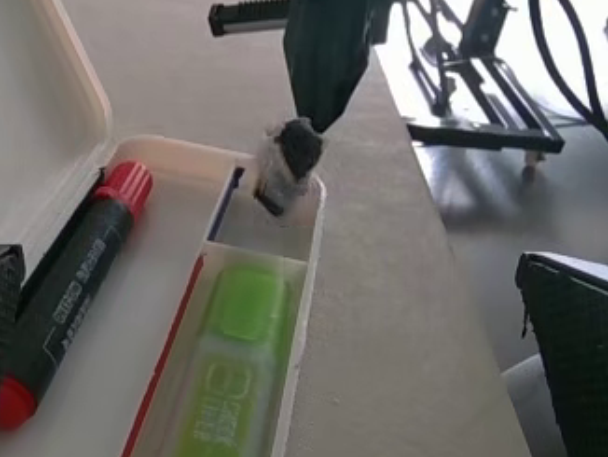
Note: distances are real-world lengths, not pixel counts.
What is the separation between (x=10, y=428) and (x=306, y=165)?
14.5 cm

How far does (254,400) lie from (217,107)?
174mm

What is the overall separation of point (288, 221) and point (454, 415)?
0.319 feet

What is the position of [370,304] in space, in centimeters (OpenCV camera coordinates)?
(2.3, 2.7, 26.4)

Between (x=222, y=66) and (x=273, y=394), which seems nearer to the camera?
(x=273, y=394)

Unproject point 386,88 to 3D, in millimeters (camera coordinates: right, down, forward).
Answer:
(42, -72, 387)

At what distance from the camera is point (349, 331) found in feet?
0.828

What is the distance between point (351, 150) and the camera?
33.3 cm

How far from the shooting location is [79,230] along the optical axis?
0.244 meters

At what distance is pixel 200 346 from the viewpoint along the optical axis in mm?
220

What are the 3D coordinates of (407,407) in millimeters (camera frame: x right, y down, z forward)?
(31, 55, 230)

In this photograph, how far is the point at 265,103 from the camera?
1.161 feet

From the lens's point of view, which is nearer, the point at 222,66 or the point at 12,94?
the point at 12,94

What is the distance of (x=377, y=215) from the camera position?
0.303 m

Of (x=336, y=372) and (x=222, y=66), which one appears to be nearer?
(x=336, y=372)

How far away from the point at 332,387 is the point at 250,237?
71 mm

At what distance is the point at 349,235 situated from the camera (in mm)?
291

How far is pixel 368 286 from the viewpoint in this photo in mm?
271

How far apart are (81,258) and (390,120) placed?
7.17 inches

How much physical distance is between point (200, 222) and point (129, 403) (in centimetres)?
8.8

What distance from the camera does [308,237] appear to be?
0.284 m
